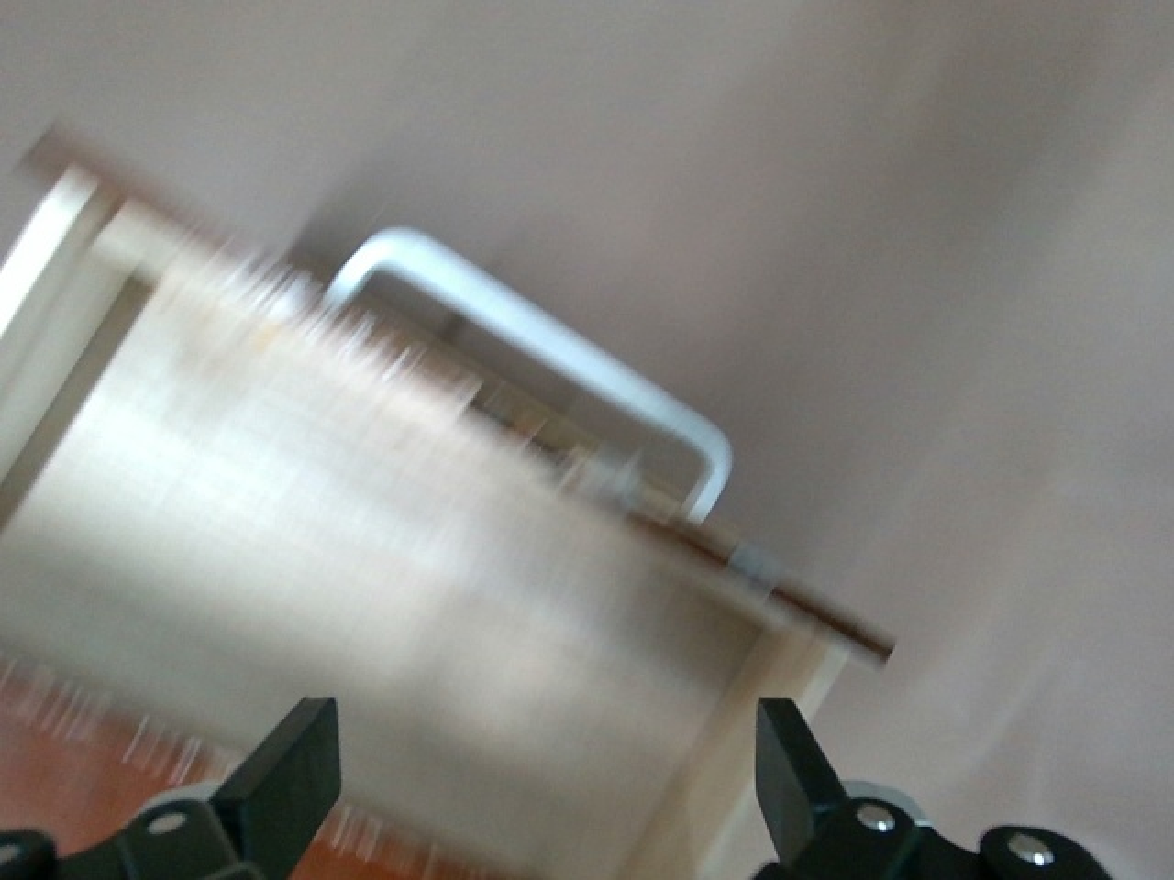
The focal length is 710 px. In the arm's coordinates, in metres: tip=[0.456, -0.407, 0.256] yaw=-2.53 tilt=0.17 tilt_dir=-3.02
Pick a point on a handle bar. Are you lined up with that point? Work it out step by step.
Handle bar: pixel (551, 358)
Going straight down, the gripper lands at: (516, 536)
Error right in the picture ≈ 0.029 m
Error up in the picture ≈ 0.070 m
Picture right, in the arm's axes = (cos(yaw), sin(yaw)) = (cos(-2.53), sin(-2.53)) = (-0.819, -0.574)
Picture up, in the arm's axes = (-sin(yaw), cos(yaw)) = (0.574, -0.819)
Move = error right × picture right + error up × picture up = 0.029 × (-0.819, -0.574) + 0.070 × (0.574, -0.819) = (0.016, -0.074) m
Target = tip + move = (0.456, -0.407) + (0.016, -0.074) = (0.472, -0.481) m
Length of the move = √(0.016² + (-0.074)²) = 0.076 m
Lined up (within 0.02 m)? 0.076 ≥ 0.02, so no
